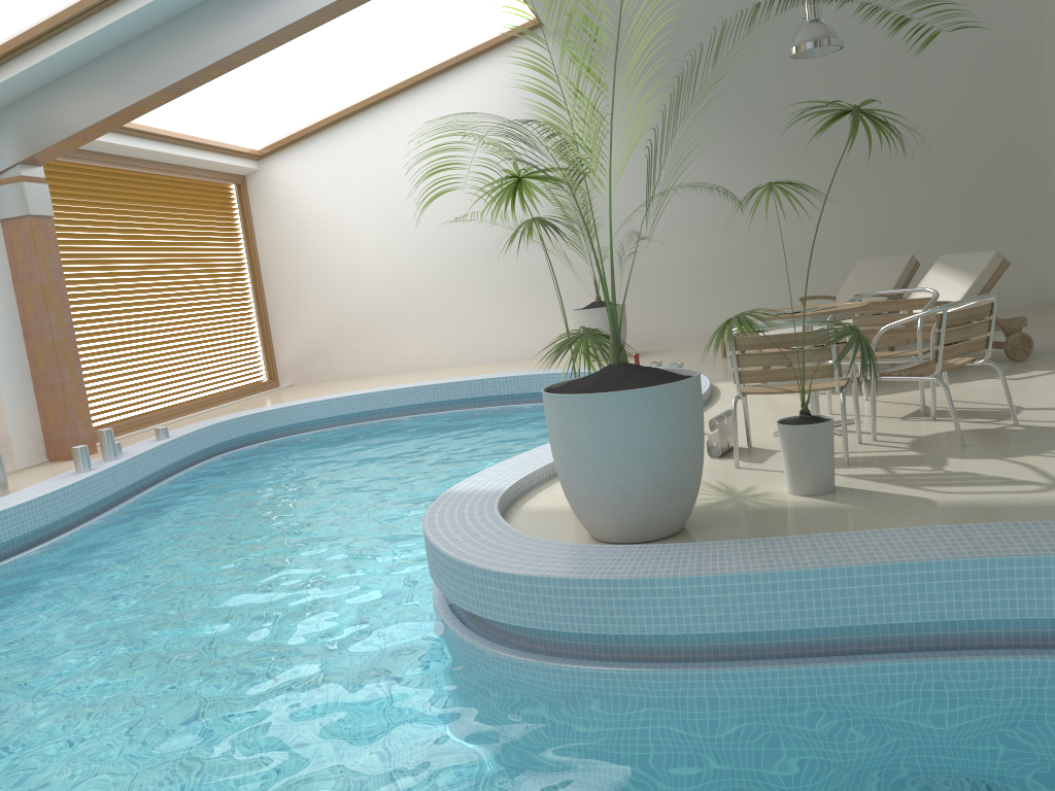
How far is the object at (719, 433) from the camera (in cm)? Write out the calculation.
Opposite edges: (718, 413), (720, 456)
Physical size ≈ 24.1 cm
Size in pixels = √((720 − 718)² + (456 − 413)²) = 43 px
Focal length ≈ 910 px
Depth = focal length × physical size ÷ size in pixels = 910 × 24.1 ÷ 43 = 510.0 cm
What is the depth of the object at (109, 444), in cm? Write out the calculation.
Opposite edges: (103, 428), (113, 459)
Physical size ≈ 26.4 cm
Size in pixels = √((113 − 103)² + (459 − 428)²) = 33 px
Depth = focal length × physical size ÷ size in pixels = 910 × 26.4 ÷ 33 = 728.0 cm
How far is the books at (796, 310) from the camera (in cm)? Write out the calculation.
Opposite edges: (769, 311), (818, 307)
Physical size ≈ 28.6 cm
Size in pixels = √((818 − 769)² + (311 − 307)²) = 49 px
Depth = focal length × physical size ÷ size in pixels = 910 × 28.6 ÷ 49 = 531.1 cm
